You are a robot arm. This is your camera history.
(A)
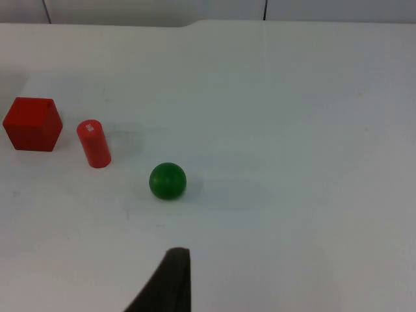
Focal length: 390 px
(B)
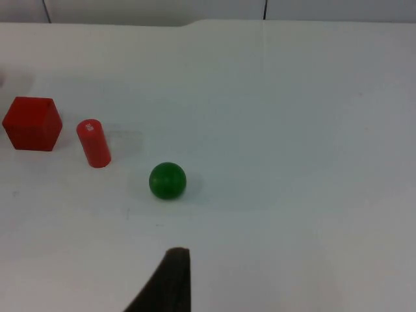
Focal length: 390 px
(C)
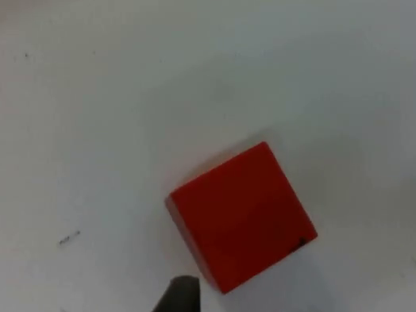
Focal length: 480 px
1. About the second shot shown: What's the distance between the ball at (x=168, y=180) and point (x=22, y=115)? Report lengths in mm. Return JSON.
{"estimate_mm": 204}
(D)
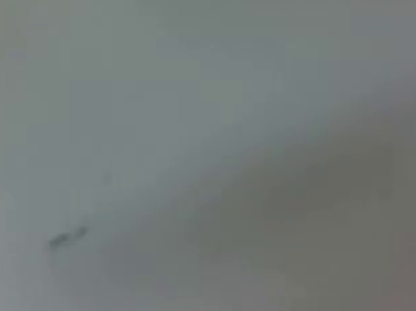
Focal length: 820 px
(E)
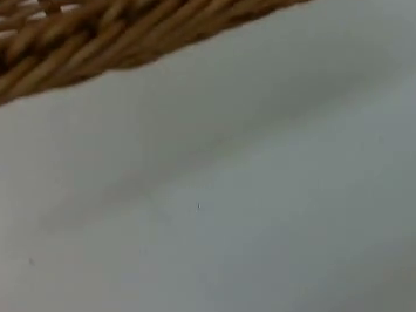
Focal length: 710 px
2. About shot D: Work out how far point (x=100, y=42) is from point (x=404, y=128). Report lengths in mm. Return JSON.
{"estimate_mm": 95}
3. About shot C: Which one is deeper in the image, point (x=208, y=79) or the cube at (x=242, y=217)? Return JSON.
{"estimate": "point (x=208, y=79)"}
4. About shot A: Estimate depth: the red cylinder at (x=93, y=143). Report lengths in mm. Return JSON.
{"estimate_mm": 469}
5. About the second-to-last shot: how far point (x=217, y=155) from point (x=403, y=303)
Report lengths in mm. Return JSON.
{"estimate_mm": 71}
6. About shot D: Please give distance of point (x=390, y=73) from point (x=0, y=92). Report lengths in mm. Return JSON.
{"estimate_mm": 116}
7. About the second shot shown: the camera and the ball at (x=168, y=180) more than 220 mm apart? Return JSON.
{"estimate": true}
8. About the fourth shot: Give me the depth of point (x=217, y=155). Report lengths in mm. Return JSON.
{"estimate_mm": 241}
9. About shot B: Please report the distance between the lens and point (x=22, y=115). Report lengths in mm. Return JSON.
{"estimate_mm": 493}
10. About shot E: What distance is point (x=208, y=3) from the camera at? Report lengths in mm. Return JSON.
{"estimate_mm": 320}
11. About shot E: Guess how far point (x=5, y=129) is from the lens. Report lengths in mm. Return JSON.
{"estimate_mm": 451}
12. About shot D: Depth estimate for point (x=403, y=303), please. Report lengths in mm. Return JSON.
{"estimate_mm": 250}
